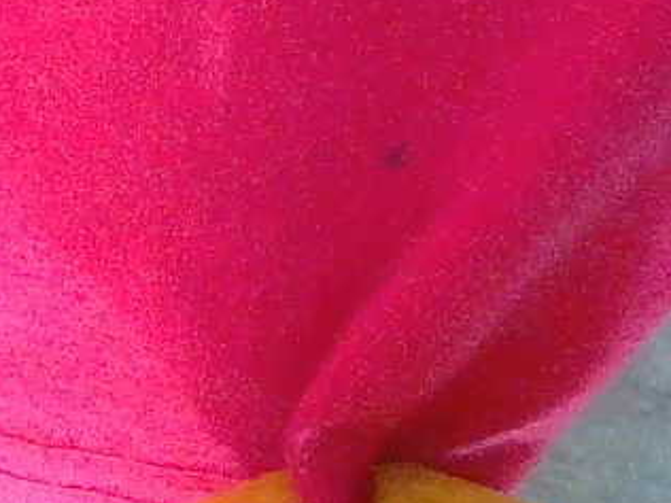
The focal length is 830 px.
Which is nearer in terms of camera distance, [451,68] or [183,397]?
[451,68]

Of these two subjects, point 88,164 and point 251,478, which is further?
point 251,478

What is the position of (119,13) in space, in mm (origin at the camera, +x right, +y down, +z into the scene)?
(-19, -20, 70)

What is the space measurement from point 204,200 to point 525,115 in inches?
1.20

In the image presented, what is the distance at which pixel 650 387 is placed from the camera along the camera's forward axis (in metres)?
0.082

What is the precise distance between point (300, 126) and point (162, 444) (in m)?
0.047

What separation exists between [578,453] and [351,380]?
25 millimetres

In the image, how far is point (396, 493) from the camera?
0.273ft

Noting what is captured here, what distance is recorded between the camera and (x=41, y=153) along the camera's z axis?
0.079 metres

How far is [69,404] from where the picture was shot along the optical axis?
0.099m

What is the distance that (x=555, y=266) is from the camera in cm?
7.4

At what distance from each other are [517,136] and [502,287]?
1.4 centimetres

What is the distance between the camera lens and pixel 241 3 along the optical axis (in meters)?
0.066

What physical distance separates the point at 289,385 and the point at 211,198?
0.023 metres

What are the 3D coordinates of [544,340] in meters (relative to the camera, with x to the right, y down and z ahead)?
(0.020, 0.008, 0.079)

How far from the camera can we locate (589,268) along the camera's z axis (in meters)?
0.074

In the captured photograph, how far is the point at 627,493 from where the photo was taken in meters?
0.090

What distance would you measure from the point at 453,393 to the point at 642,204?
0.088 ft

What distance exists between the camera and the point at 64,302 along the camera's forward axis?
90 millimetres

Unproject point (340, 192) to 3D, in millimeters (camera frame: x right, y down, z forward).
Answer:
(0, -5, 76)

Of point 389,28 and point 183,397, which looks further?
point 183,397
